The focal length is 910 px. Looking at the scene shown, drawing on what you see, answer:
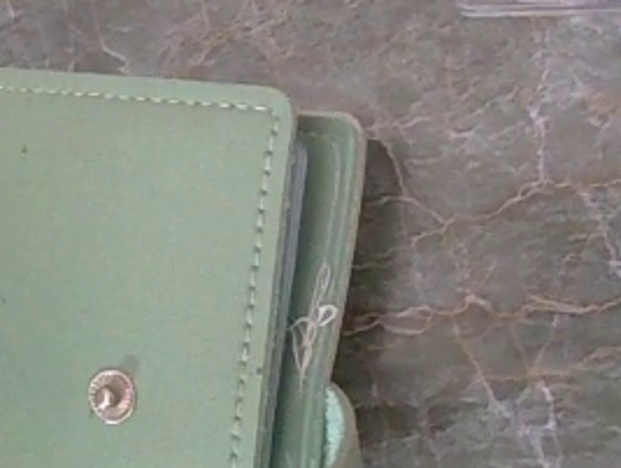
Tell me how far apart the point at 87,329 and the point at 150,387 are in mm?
15

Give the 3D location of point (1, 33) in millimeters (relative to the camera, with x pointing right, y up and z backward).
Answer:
(-62, 40, -183)

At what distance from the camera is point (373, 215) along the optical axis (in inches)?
6.23

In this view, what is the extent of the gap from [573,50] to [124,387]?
0.298 ft

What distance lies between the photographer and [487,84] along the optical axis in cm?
15.2

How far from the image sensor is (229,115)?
14.0 cm

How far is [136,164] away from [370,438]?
0.062m

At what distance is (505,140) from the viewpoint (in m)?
0.151

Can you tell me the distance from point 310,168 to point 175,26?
0.144 ft

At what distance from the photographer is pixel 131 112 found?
0.146 m

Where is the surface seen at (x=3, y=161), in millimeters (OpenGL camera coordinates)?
(-53, 12, -156)

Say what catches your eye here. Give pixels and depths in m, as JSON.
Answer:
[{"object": "card holder", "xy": [117, 359], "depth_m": 0.148}]

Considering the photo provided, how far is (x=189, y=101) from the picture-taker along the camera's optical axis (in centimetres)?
14.2

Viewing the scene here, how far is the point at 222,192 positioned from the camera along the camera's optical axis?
14.0 cm

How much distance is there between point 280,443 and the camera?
0.477ft
